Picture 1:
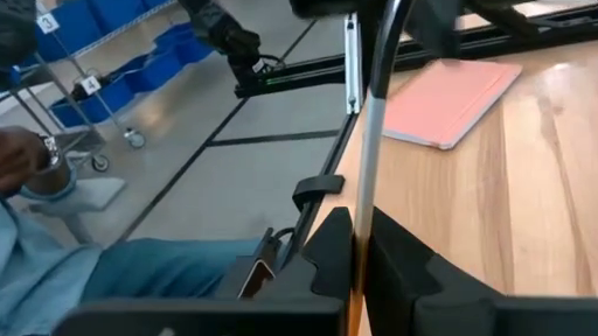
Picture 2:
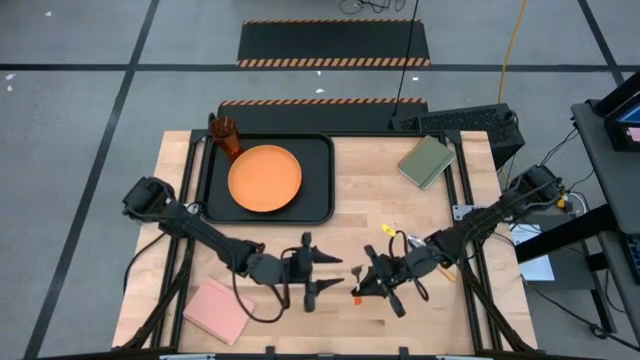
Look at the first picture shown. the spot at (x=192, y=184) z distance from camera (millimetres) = 2419
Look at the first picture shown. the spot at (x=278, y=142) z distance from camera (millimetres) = 2431
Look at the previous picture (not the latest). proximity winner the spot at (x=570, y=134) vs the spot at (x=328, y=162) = spot at (x=570, y=134)
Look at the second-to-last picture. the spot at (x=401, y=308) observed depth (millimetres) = 64
